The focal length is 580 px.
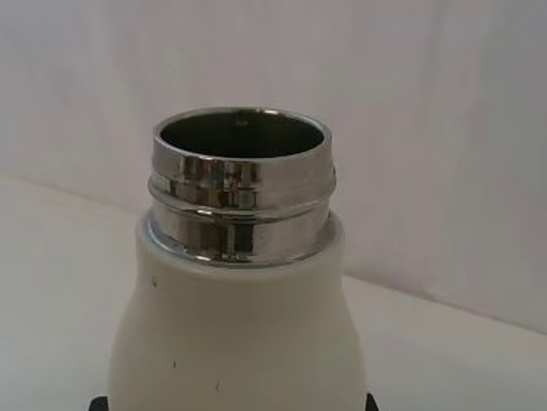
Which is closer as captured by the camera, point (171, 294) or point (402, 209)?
point (171, 294)

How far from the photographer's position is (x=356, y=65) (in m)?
0.424

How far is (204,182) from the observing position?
0.380ft

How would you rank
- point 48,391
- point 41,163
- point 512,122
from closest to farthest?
point 48,391 → point 512,122 → point 41,163

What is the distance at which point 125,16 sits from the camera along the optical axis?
0.500 metres

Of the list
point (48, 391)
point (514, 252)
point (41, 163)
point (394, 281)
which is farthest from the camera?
point (41, 163)

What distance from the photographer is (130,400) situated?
0.444 ft

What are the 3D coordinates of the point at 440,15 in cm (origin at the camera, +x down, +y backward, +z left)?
(-12.1, -38.6, -10.6)

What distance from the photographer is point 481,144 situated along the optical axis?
407 millimetres

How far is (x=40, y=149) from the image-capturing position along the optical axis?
0.626 m

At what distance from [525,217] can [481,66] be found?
108 mm

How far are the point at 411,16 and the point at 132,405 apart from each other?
1.099 feet

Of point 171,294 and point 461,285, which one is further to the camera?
point 461,285

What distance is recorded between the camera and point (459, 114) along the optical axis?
406 mm

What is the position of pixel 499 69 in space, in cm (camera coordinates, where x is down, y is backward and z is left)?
(-8.5, -38.3, -14.1)

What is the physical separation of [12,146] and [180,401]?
0.601 m

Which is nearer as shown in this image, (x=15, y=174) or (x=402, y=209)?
(x=402, y=209)

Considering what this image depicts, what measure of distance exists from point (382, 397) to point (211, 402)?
0.269 metres

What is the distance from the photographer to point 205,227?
118 millimetres

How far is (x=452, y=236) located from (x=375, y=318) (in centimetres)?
8.4

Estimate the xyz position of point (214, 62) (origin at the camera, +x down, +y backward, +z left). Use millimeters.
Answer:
(-118, -478, 50)

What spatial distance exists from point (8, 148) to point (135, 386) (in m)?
0.599

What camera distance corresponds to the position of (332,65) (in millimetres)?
432
